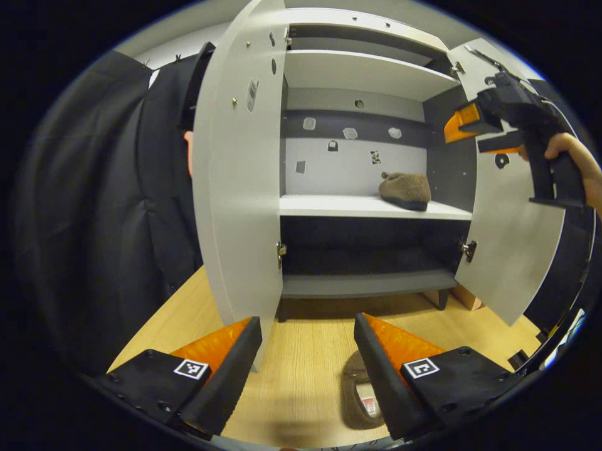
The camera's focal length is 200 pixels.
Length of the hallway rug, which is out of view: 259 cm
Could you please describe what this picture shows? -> A fisheye view from a gripper with orange and black fingers shows an open white cabinet holding a brown shoe-like item, with a similar item on the wooden floor and another gripper held in a hand at the right.
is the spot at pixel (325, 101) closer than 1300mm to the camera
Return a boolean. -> true
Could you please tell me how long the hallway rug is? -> It is 259 cm long.
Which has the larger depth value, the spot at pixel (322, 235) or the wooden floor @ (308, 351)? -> spot at pixel (322, 235)
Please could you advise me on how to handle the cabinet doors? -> Swing them gently on their hinges, keeping fingers and grippers clear of the edges.
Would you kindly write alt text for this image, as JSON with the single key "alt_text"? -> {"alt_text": "Fisheye view of an open cabinet with a brown shoe-like item on a shelf, seen between two orange and black gripper fingers"}
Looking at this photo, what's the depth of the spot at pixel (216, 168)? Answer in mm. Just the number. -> 137
